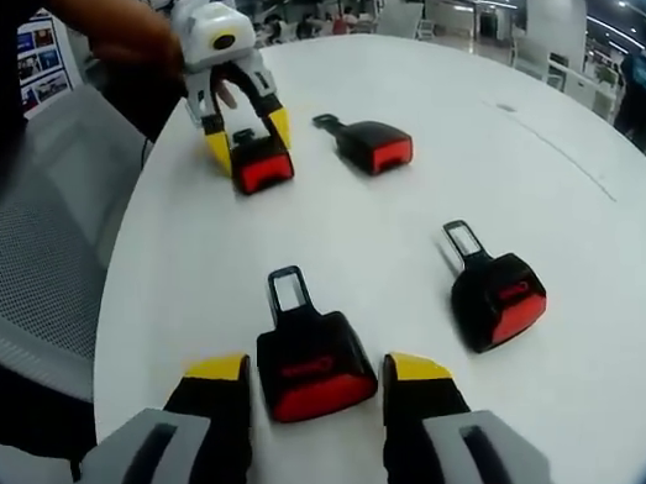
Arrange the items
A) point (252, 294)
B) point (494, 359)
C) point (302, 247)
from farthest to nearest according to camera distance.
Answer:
point (302, 247) > point (252, 294) > point (494, 359)

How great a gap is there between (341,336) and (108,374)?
0.178 meters

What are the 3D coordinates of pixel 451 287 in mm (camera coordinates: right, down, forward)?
(85, 29, 156)

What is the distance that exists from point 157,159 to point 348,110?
12.68 inches

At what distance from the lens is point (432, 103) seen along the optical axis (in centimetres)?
38.6

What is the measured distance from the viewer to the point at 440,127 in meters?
0.312

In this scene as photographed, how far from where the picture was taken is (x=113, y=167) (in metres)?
0.304

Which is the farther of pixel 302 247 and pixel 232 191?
pixel 232 191

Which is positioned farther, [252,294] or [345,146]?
[345,146]

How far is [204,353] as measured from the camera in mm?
141

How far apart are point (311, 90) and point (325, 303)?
46.9 cm

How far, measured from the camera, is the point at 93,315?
0.174 meters

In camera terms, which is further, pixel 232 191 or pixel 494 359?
pixel 232 191

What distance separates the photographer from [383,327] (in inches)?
5.69

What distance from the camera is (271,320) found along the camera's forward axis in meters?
0.155

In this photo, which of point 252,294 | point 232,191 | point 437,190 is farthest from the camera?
point 232,191

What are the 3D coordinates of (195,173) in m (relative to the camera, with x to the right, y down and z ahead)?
(-0.159, -0.088, 0.294)

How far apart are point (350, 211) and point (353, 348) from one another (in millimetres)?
126

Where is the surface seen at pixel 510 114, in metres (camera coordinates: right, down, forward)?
(0.371, -0.248, 0.365)

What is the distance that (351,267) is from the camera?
0.176 metres

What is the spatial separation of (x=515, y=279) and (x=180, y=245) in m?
0.254

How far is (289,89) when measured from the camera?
496mm

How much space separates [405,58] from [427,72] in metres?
0.193
